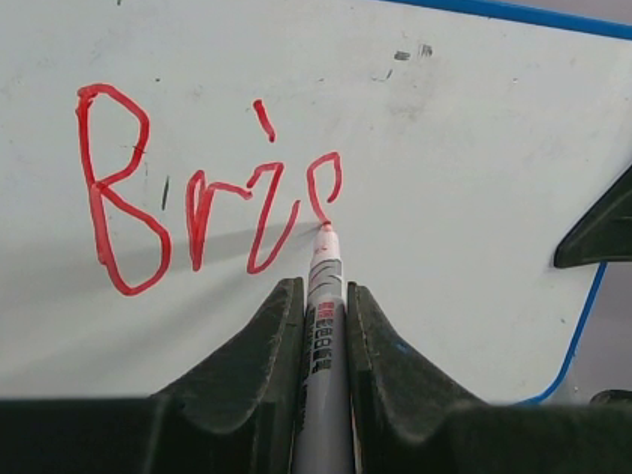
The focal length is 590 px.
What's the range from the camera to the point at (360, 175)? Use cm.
20.6 cm
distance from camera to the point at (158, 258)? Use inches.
7.1 in
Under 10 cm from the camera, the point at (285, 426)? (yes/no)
Yes
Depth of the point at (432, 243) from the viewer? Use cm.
24.0 cm
